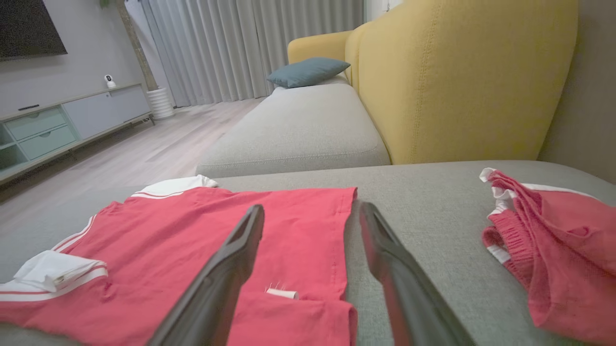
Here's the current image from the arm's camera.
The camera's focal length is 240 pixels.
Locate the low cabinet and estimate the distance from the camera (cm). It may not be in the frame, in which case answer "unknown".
(48, 130), 175 cm

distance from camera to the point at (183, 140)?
about 213 cm

